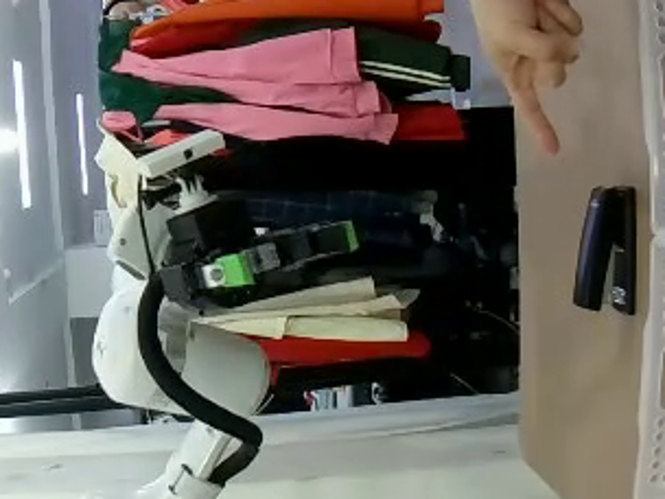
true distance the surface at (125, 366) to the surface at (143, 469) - 1.3 m.
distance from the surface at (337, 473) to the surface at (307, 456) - 0.1 m.
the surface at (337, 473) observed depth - 1.9 m.
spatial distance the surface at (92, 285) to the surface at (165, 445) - 4.1 m.
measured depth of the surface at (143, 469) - 1.9 m.
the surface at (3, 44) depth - 4.8 m.
